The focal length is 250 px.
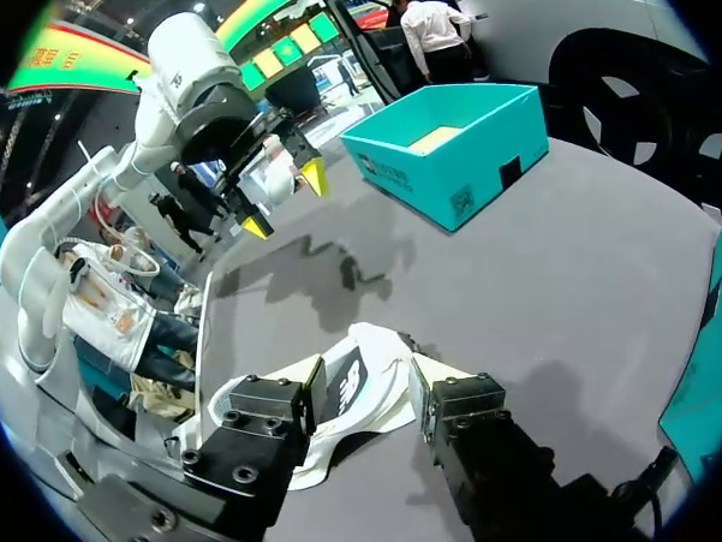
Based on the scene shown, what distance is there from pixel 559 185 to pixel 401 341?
0.37 m

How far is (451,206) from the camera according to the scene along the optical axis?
1.126 ft

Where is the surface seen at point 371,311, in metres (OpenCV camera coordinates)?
(0.015, 0.059, 0.363)

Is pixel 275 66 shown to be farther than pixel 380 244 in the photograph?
Yes

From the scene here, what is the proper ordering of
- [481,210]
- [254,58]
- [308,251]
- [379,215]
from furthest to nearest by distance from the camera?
[254,58]
[308,251]
[379,215]
[481,210]

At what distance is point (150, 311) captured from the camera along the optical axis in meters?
1.07

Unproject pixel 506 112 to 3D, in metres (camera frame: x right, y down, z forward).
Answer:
(0.220, -0.240, 0.285)

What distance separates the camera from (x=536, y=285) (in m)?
0.25

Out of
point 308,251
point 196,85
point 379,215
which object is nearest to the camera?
point 196,85

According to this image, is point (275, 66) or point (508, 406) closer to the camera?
point (508, 406)

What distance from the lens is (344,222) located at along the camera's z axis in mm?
557

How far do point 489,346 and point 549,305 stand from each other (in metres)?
0.09

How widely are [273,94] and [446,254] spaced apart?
5854mm

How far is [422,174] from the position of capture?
330mm

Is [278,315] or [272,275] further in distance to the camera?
[272,275]

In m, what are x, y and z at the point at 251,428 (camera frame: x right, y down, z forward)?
(-0.036, 0.052, 0.066)

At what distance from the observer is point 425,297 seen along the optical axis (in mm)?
331

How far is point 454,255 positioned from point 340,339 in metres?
0.20

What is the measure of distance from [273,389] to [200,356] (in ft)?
2.09

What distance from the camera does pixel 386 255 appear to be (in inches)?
16.59

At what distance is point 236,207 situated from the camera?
28.0 cm

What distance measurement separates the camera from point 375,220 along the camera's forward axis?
503 mm

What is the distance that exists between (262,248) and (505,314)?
66.3 cm
